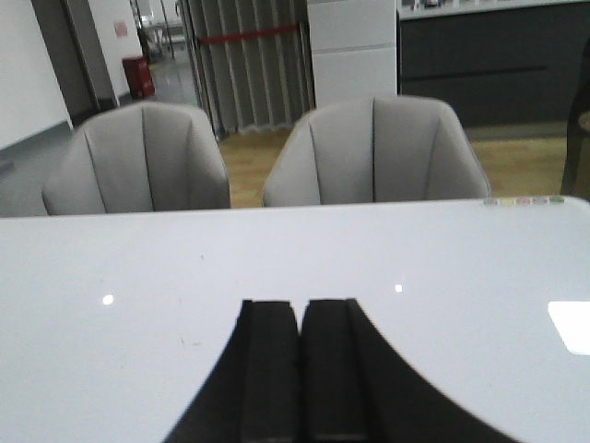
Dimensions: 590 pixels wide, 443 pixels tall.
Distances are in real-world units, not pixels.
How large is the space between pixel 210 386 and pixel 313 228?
755 mm

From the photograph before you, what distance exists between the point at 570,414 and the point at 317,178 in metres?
0.689

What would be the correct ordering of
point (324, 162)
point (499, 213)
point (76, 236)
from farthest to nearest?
point (324, 162) → point (76, 236) → point (499, 213)

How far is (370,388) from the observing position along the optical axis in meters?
0.079

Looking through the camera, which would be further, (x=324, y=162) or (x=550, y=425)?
(x=324, y=162)

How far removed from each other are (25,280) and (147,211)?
49.8cm

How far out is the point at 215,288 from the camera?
2.293 feet

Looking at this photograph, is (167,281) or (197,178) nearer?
(167,281)

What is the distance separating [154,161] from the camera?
1.225 meters

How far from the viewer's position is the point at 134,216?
0.963 meters

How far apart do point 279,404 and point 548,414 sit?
47.8 cm

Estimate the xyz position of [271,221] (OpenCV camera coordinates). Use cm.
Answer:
(-4.0, 2.1, 87.5)

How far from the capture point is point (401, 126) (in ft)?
3.285

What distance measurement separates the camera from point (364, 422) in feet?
0.258

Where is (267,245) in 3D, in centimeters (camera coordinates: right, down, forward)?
(-4.3, 6.0, 79.9)

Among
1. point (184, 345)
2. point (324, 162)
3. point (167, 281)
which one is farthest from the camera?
point (324, 162)

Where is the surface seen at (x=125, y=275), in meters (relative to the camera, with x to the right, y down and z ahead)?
(-0.277, 0.107, 0.759)

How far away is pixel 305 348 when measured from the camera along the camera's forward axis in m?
0.097

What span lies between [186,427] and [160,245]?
802mm

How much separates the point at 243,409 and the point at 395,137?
0.979m

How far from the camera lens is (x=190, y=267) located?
2.497 ft

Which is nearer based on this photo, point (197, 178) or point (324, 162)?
point (324, 162)

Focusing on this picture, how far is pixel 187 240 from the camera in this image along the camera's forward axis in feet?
2.769
